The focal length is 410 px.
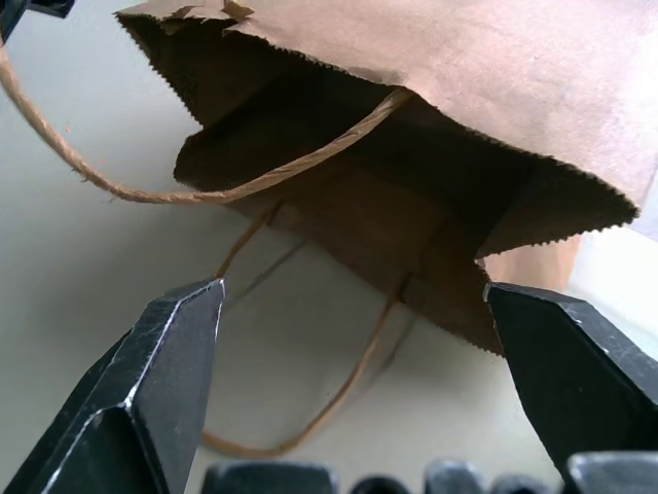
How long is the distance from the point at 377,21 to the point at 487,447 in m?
0.151

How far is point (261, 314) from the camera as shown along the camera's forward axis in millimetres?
177

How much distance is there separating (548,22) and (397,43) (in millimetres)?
64

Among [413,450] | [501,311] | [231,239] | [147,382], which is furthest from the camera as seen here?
[231,239]

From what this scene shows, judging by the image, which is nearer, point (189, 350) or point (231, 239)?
point (189, 350)

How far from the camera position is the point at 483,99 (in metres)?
0.115

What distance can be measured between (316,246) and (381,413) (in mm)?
84

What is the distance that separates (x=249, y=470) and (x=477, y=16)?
0.160 metres

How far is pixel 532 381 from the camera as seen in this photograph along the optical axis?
0.272ft

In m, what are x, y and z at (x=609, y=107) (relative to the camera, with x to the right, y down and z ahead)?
(0.084, -0.041, 0.117)

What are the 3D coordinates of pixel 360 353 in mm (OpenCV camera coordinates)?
(15, 42, 165)

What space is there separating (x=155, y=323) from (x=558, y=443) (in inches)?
3.02

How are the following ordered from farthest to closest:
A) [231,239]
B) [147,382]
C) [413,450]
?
[231,239] → [413,450] → [147,382]

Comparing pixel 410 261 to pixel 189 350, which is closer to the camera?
pixel 189 350

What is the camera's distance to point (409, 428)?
0.143m

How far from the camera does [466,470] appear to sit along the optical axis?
0.055 meters

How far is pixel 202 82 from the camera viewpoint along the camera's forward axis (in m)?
0.173

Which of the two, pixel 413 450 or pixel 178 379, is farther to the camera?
pixel 413 450

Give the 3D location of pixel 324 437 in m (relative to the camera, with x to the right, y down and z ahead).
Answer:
(0.001, 0.068, 0.145)

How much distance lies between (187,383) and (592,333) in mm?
72

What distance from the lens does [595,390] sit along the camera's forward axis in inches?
2.58

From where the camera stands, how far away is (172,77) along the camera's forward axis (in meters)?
0.168

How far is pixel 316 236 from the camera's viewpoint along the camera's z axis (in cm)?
19.7
